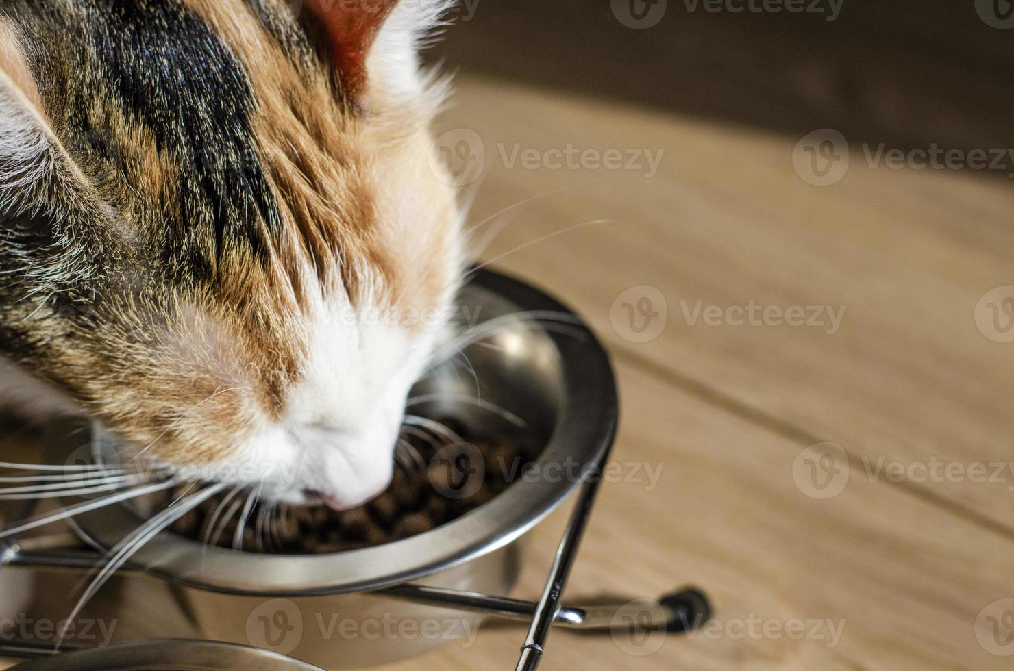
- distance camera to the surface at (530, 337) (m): 0.351
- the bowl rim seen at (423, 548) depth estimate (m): 0.287
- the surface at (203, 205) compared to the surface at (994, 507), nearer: surface at (203, 205)
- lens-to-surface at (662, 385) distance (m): 0.396
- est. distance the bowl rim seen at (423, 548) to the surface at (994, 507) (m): 0.168
